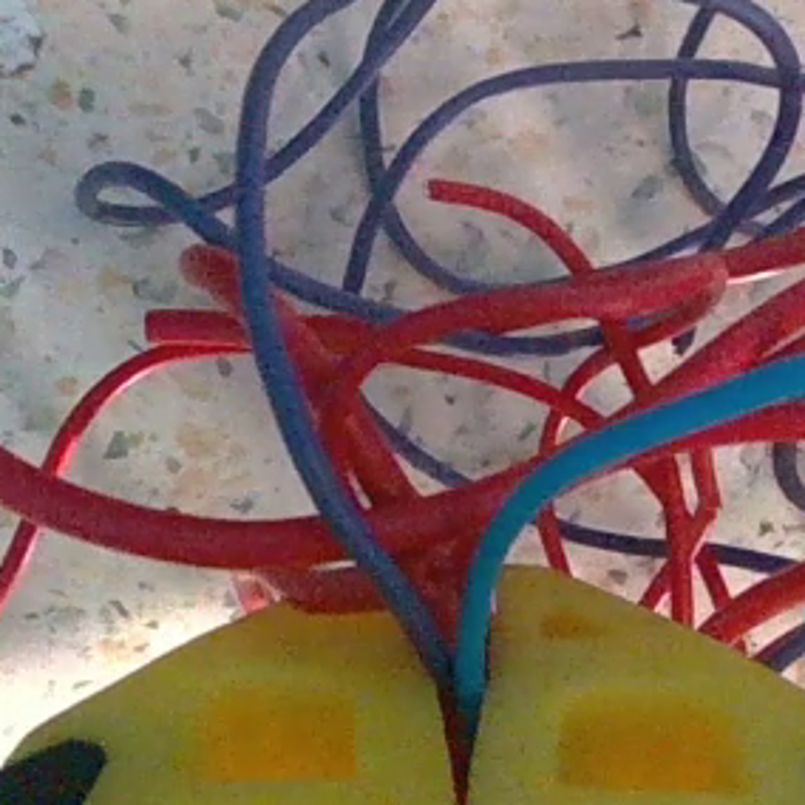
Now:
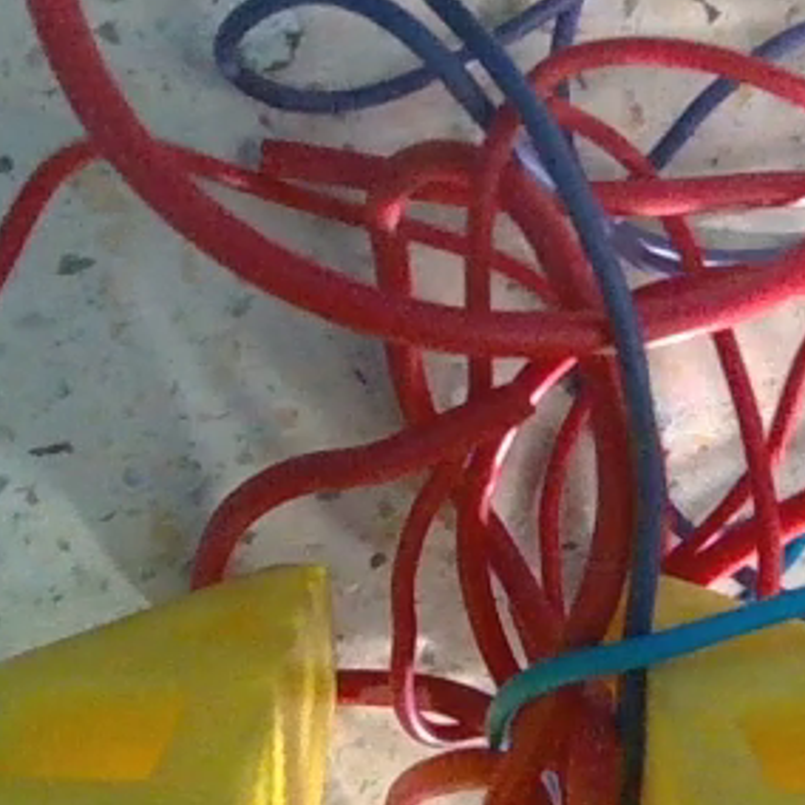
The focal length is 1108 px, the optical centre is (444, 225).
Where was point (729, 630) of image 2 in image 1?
on the gripper
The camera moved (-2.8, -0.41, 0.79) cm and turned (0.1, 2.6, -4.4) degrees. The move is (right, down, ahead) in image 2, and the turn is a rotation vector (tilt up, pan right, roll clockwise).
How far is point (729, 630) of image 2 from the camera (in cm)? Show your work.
Match in image 1: it moves with the camera, so can't triangulate
Estimated depth ≈ 7.2 cm
